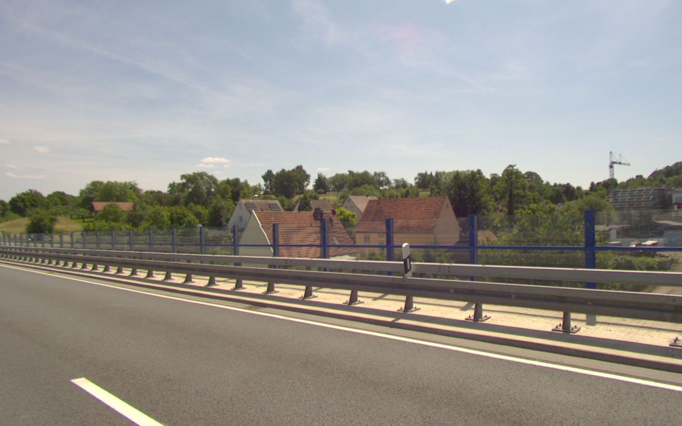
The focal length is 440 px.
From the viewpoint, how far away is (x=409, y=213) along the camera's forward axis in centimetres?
6979

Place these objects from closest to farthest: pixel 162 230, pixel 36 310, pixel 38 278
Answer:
1. pixel 36 310
2. pixel 38 278
3. pixel 162 230

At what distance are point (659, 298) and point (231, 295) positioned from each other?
8434 mm

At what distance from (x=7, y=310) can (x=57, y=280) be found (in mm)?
7843

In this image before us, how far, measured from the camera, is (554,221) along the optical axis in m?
35.8

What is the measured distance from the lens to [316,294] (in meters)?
9.71

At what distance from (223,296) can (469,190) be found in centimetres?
6929

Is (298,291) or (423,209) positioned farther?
(423,209)

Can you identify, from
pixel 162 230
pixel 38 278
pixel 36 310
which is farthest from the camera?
pixel 162 230

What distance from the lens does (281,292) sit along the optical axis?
33.9ft

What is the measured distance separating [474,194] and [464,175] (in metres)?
4.67

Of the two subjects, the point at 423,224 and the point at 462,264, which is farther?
the point at 423,224

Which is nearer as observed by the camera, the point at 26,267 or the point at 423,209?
the point at 26,267

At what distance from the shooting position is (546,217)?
37.7 meters

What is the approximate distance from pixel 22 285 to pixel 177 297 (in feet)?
24.8

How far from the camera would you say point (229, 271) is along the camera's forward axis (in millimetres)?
11123

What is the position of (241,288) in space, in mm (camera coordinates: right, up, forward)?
(-2495, -1850, 11309)

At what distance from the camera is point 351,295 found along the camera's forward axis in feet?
30.6

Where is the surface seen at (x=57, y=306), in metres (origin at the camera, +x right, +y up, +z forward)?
(-6.23, -2.01, 10.10)

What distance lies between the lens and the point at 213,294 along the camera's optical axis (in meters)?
11.0

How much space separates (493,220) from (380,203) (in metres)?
20.9

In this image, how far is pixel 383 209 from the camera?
73816 millimetres

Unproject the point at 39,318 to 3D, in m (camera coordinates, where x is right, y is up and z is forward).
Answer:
(-5.65, -1.94, 8.62)
